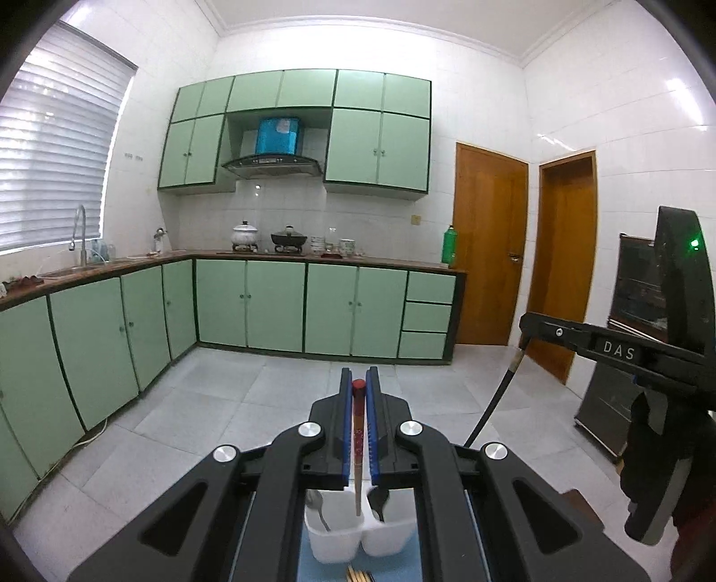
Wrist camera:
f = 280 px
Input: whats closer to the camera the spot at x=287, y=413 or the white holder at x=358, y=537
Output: The white holder at x=358, y=537
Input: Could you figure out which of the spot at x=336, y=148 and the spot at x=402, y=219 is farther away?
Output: The spot at x=402, y=219
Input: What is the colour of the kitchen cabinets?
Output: The kitchen cabinets are pale green.
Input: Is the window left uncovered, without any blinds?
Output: No, it is covered by blinds.
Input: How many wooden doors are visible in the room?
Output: There are two wooden doors visible in the room.
